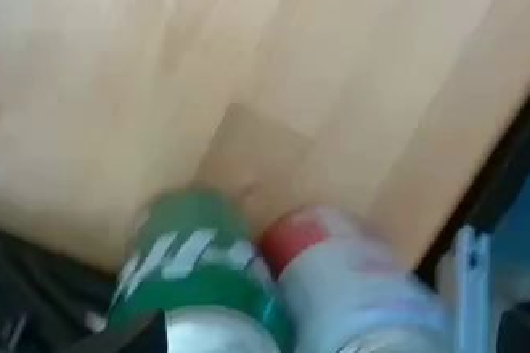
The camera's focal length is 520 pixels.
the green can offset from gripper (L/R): left 4 cm
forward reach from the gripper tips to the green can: 7 cm
